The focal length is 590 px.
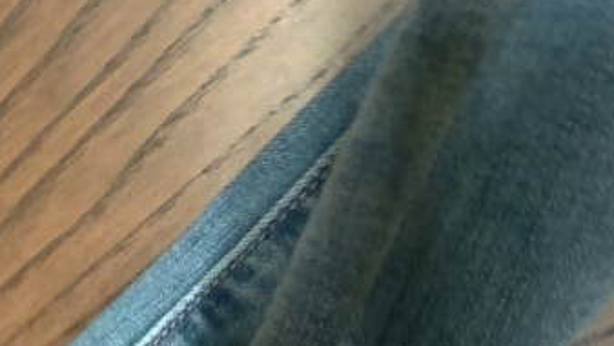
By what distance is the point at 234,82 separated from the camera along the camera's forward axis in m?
0.119

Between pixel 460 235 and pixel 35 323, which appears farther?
pixel 35 323

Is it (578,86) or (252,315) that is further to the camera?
(252,315)

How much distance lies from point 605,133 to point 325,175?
0.048 meters

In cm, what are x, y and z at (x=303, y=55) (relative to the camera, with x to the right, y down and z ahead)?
(-0.1, -2.2, 11.6)

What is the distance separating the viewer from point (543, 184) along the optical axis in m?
0.107

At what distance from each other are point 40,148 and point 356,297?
76mm

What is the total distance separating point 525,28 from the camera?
0.103 meters

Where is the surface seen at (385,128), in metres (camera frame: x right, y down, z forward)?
(0.014, -0.008, 0.110)

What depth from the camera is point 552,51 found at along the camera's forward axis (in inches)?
4.07

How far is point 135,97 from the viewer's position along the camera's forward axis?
0.122m

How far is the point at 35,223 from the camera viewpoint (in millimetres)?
132

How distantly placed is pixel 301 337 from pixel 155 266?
0.036m

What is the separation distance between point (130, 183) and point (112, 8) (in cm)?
3.7

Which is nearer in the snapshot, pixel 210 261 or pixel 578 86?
pixel 578 86

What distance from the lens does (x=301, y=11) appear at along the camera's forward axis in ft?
0.376

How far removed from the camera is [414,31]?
0.107m

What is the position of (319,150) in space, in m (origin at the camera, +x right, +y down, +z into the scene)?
(0.002, -0.004, 0.117)

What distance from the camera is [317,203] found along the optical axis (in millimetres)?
116

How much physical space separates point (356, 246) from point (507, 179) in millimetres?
29
